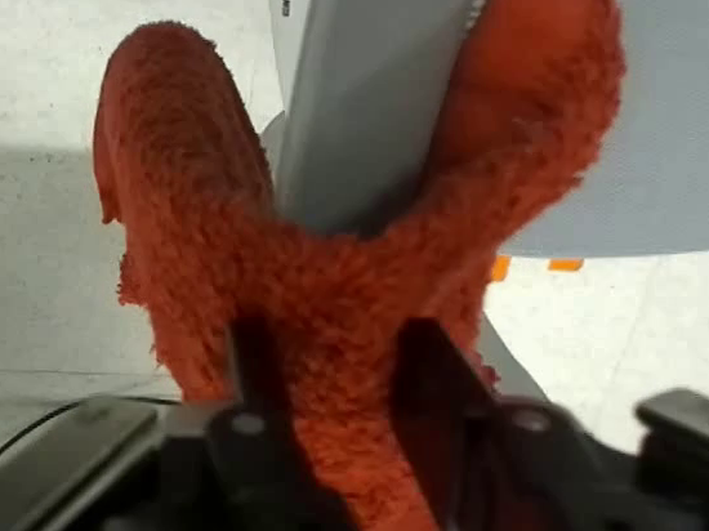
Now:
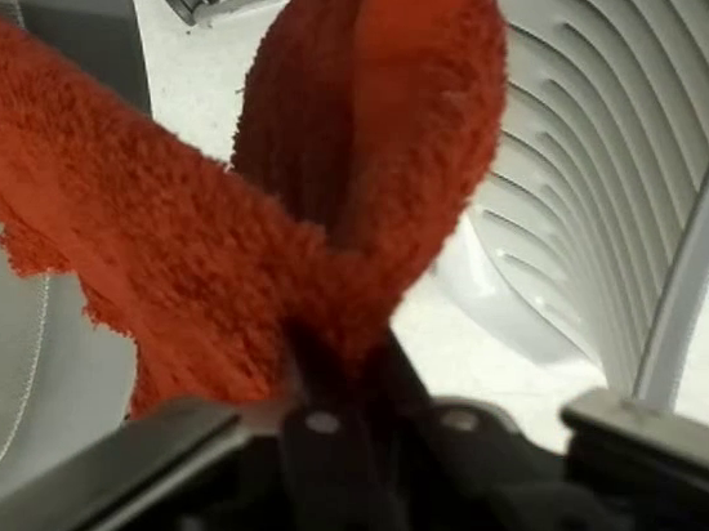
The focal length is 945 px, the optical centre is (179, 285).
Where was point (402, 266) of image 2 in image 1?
moved
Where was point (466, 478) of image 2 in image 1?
on the gripper
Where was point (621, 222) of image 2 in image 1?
hidden
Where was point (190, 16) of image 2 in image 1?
out of view
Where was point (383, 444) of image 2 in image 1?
on the gripper
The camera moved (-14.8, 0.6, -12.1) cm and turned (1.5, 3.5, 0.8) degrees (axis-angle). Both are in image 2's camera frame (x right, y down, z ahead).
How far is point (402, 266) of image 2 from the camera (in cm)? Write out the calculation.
Same point in image 1: it moved, so can't triangulate
Depth by eye ≈ 15.7 cm
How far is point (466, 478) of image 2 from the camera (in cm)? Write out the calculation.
Same point in image 1: it moves with the camera, so can't triangulate
Depth by eye ≈ 11.2 cm
